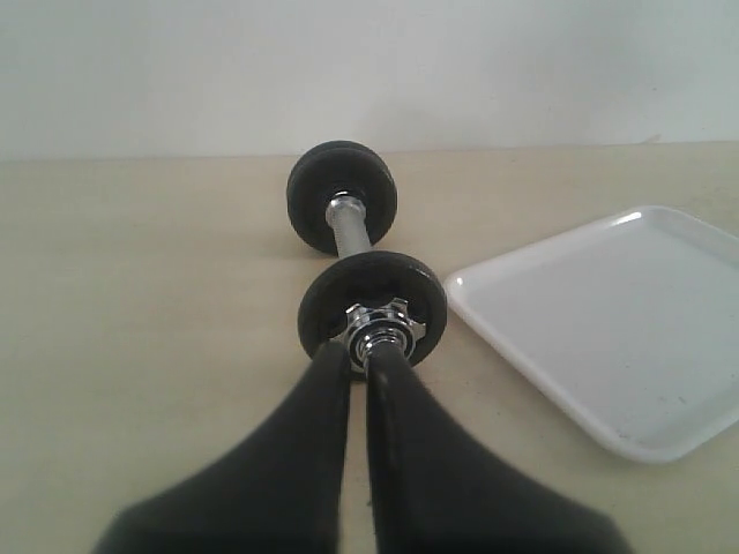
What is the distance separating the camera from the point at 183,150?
2.217 feet

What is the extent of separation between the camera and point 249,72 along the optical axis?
62.6 centimetres

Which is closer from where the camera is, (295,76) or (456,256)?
(456,256)

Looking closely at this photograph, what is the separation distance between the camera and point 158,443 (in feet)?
1.088

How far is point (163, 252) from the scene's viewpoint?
0.506 m

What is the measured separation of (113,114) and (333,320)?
45.1 cm

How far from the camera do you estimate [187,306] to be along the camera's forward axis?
0.441m

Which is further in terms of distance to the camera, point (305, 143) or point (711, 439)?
point (305, 143)

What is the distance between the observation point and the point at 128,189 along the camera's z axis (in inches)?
24.09

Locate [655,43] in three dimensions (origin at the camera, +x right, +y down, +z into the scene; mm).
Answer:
(314, -227, 626)

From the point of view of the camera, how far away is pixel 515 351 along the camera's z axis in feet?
1.257

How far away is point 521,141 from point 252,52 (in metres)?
0.328

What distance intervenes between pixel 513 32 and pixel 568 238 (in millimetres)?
251

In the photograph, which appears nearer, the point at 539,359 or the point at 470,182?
the point at 539,359

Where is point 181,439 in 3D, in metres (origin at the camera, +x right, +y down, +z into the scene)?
(-0.108, 0.109, 0.334)

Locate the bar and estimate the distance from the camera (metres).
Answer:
[346,229], 0.432 metres

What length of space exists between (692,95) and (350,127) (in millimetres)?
396

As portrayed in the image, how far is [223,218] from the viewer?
1.822ft
